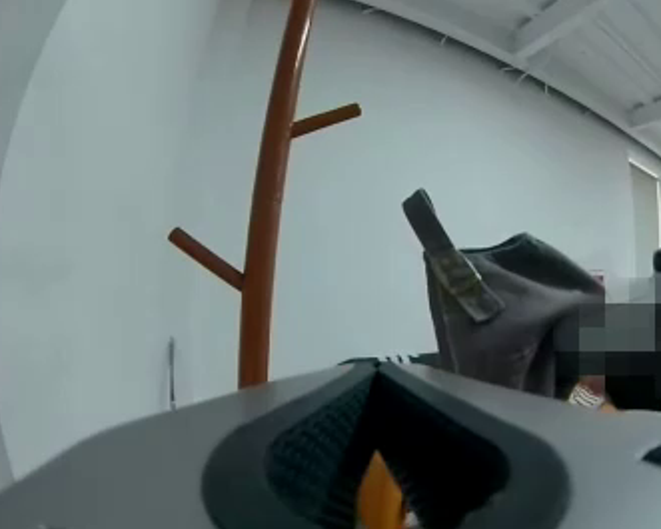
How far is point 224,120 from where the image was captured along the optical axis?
1.253m

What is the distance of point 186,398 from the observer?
1.211m

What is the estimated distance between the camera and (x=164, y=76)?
31.89 inches

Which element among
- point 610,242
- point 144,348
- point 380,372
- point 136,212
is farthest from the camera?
point 610,242

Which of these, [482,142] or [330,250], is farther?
[482,142]

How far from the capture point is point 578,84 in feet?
5.468

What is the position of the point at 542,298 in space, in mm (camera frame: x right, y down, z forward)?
(123, 23, 152)

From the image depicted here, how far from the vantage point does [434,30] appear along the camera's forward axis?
1499mm

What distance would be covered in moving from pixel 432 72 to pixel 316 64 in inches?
28.19

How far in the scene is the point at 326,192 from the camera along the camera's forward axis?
4.574 feet

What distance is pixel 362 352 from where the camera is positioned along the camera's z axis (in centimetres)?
146.8

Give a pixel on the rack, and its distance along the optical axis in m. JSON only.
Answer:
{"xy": [272, 230], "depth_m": 0.301}

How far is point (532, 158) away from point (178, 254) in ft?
7.149

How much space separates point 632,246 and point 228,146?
136.90 inches

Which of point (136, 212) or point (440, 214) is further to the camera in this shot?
point (440, 214)

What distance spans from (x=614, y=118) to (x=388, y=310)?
107.37 inches

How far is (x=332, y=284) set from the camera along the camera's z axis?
1.418 m

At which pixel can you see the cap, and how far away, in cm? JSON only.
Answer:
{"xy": [522, 302], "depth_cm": 15.4}

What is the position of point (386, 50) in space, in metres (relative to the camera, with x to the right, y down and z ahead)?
(0.295, -1.218, 1.436)
